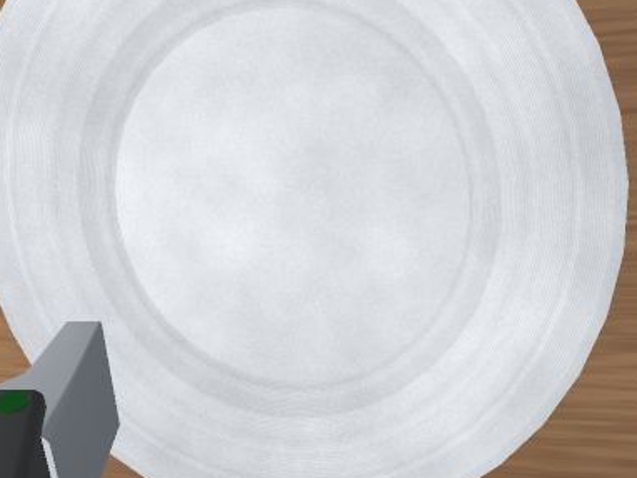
> If you measured straight from pixel (451, 9) to the plate at (304, 190) with a ruler, what would you get? Use cm. A rough figure will do. Leave out the unit.
6
> which is deeper pixel (451, 9) or pixel (157, 207)
pixel (157, 207)
> What's the z-distance of the plate at (304, 190) from the camera? Use cm. A rough figure will do. Leave out the unit.
23
> What is the true 3D distance from pixel (562, 320) to pixel (157, 207)? Use cm. A rough figure will do. Leave out the unit.
12
> Distance of pixel (379, 164) relative to pixel (421, 265)? Use cm. A rough figure will do. Leave out the unit.
3
> is the camera less than 32 cm away from pixel (376, 292)
Yes or no?
yes
